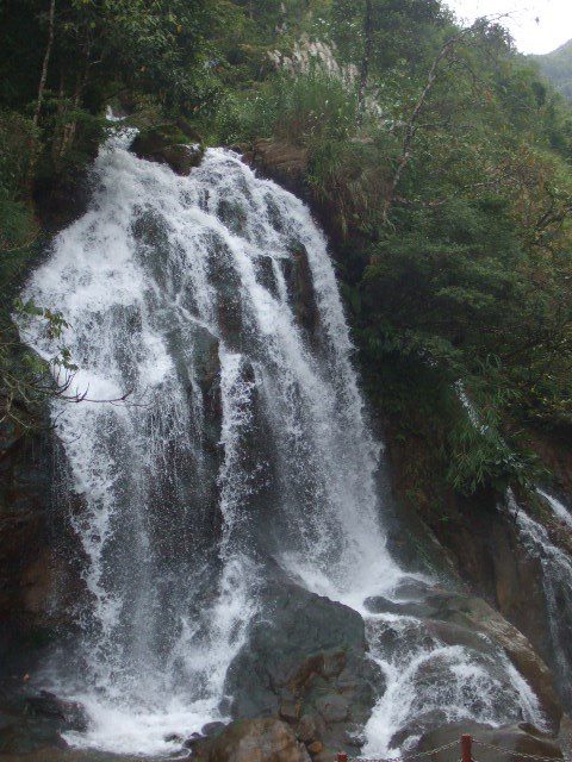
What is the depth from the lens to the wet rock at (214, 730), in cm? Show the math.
Opposite edges: (201, 735), (225, 724)
Physical size across the view ≈ 23.7 cm
Size in the image = √((225 - 201)² + (735 - 724)²) = 26 px
Focal length ≈ 650 px
Depth = focal length × physical size / size in the image = 650 × 23.7 / 26 = 592.5 cm
